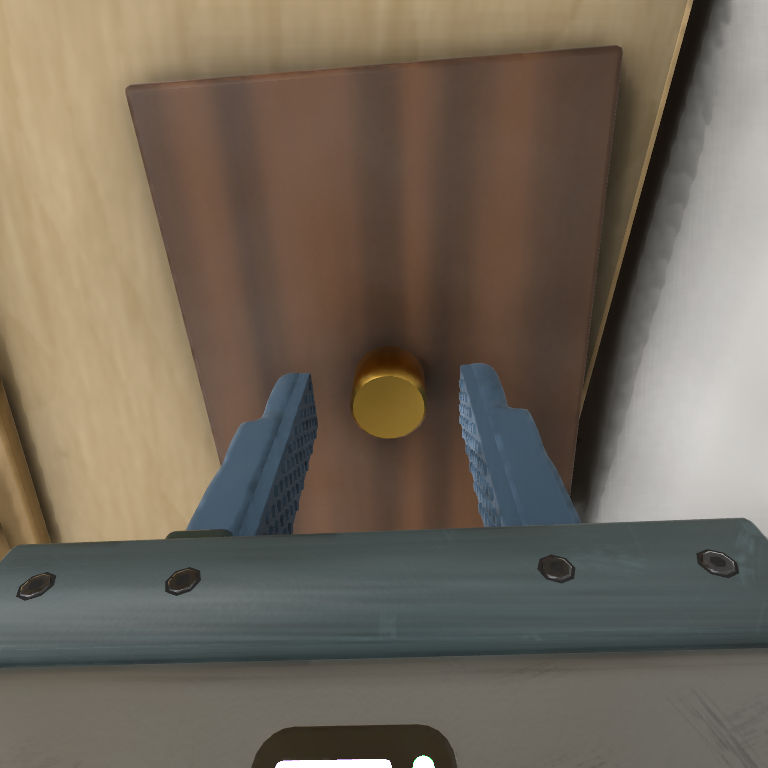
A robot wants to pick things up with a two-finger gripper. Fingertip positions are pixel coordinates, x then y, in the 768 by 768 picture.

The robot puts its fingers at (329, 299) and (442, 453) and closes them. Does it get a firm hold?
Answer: Yes

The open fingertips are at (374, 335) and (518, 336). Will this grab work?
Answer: No

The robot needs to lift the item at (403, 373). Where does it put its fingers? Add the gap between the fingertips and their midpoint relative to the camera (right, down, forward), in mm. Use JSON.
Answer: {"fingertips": [[320, 379], [457, 383]], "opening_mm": 46, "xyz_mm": [2, -1, 172]}

